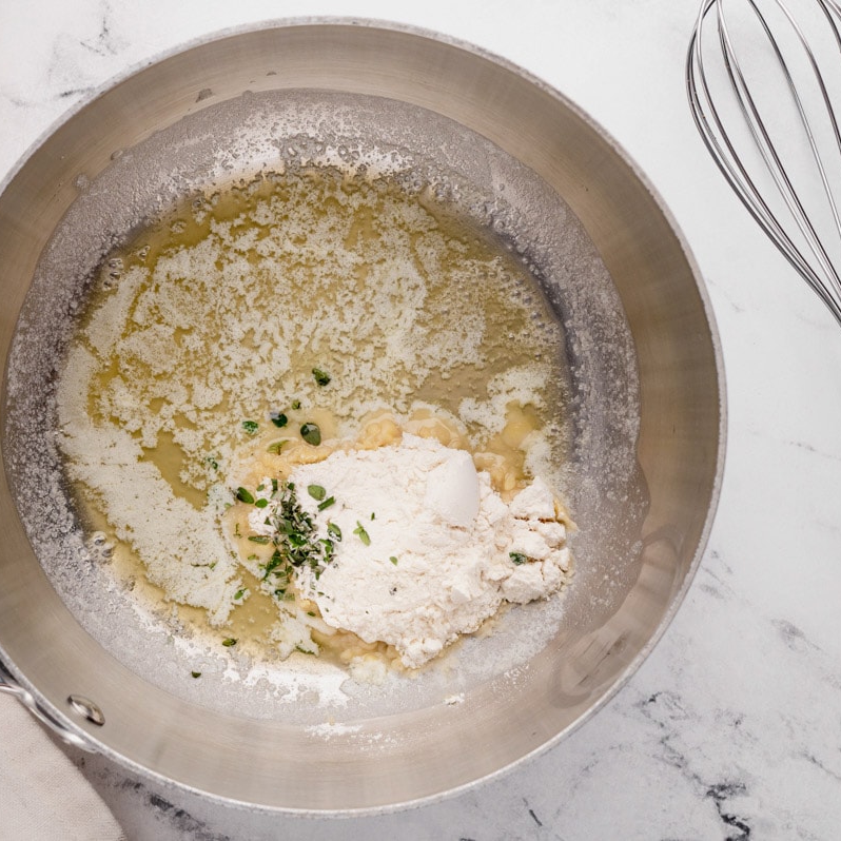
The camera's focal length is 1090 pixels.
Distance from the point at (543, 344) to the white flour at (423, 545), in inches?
3.4
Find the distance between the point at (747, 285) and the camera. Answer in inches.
14.2
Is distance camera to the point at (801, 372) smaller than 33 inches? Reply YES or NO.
YES
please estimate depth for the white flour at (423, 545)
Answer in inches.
13.6
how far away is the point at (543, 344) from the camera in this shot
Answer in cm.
37.9
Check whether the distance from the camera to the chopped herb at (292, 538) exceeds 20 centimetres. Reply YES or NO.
YES
